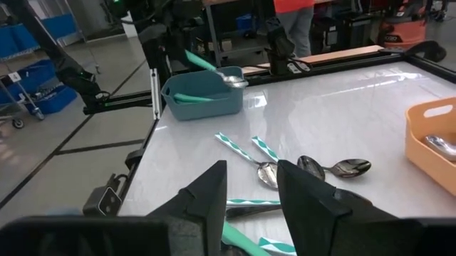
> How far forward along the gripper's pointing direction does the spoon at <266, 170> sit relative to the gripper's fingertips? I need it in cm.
24.1cm
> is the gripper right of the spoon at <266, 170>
No
